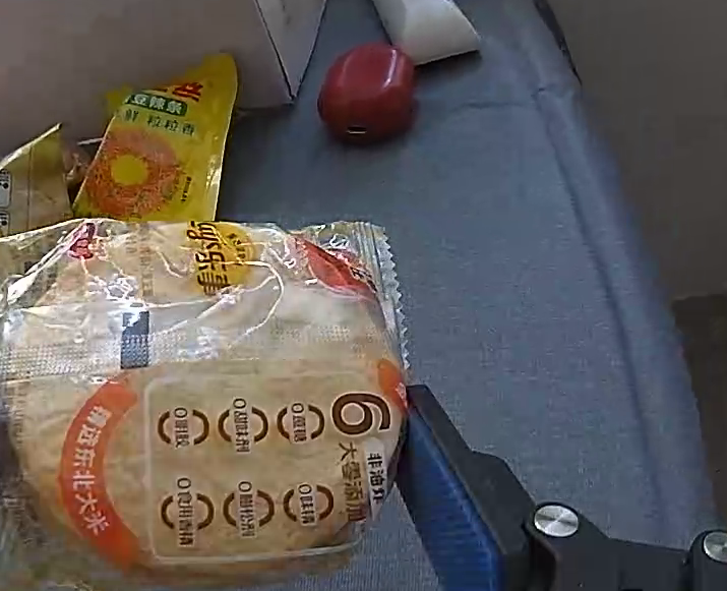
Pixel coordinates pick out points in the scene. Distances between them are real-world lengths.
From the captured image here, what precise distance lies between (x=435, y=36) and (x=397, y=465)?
0.259 m

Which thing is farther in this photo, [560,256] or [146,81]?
[146,81]

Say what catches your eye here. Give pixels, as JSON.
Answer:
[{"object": "clear-wrapped rice cracker pack", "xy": [194, 405]}]

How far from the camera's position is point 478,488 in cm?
8.9

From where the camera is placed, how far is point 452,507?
0.089 metres

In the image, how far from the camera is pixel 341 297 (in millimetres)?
119

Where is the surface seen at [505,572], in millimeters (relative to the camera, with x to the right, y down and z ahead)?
(20, 35, 74)

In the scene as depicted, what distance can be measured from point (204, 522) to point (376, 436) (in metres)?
0.032

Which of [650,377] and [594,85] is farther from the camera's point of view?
[594,85]

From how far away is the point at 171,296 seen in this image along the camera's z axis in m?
0.109

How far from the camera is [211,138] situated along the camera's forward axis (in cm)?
28.2

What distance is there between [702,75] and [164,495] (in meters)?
0.652

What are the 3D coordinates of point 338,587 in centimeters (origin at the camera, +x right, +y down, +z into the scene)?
(-0.3, 8.4, 16.9)

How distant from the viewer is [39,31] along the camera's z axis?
28.2 cm

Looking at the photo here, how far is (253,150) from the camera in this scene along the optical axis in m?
0.307

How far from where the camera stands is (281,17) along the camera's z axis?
0.308 m

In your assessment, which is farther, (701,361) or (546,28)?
(701,361)

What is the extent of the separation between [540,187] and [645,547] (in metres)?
0.191
